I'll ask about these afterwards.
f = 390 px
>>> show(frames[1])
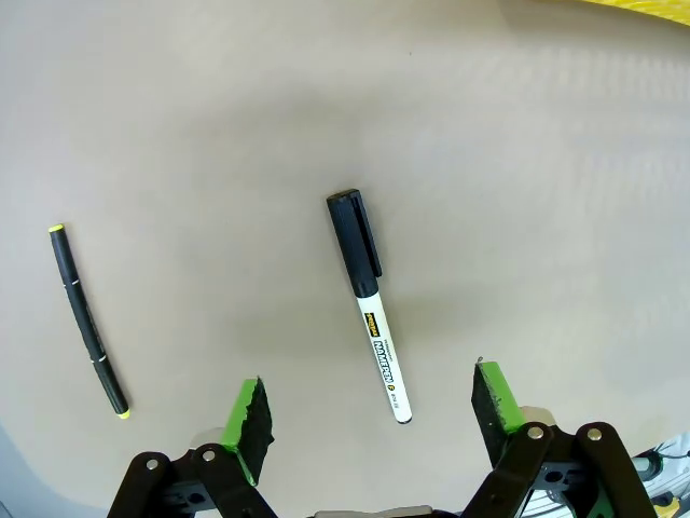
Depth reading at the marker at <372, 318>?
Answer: 192 millimeters.
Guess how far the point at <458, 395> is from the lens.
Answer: 219 millimeters.
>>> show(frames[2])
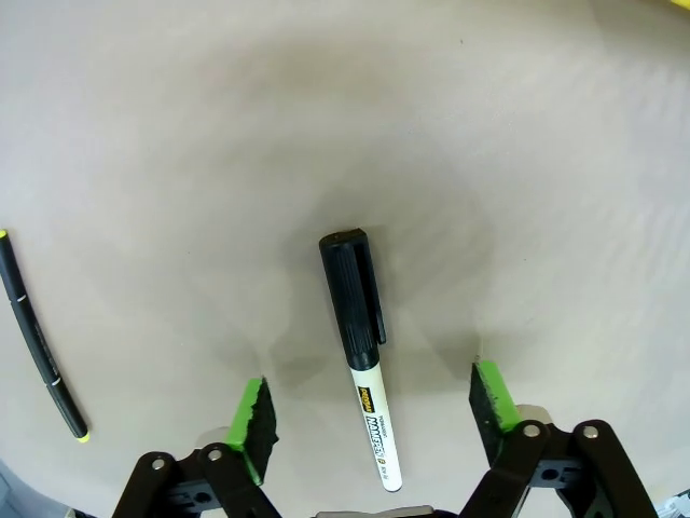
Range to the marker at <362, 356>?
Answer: 138 millimeters.
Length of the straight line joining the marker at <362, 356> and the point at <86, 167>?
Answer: 128 millimeters.
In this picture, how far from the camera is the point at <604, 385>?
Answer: 154 millimeters.
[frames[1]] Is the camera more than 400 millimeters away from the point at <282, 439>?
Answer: No.
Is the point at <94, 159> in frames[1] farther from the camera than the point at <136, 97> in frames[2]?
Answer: Yes.
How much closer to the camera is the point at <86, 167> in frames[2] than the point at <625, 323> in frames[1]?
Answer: 79 millimeters.
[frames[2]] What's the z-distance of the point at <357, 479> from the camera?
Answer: 184 millimeters.
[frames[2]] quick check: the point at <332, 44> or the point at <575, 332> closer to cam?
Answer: The point at <332, 44>.
